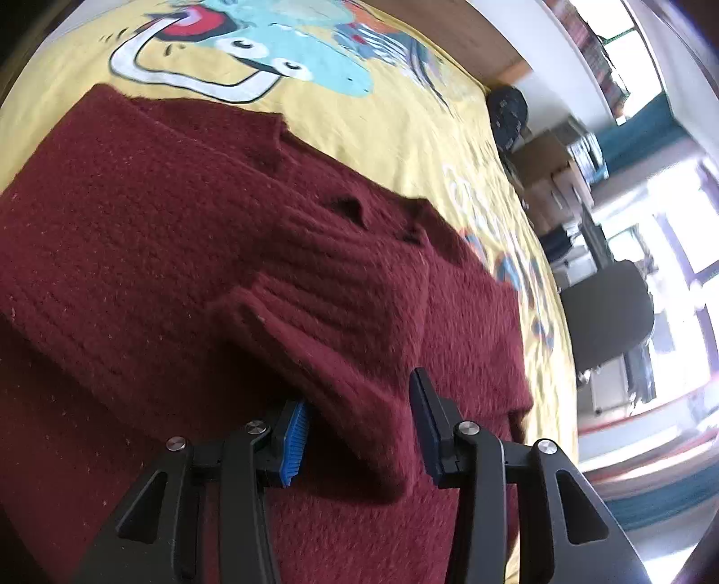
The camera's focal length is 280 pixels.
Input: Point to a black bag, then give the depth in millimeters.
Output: (508, 112), 1110 millimetres
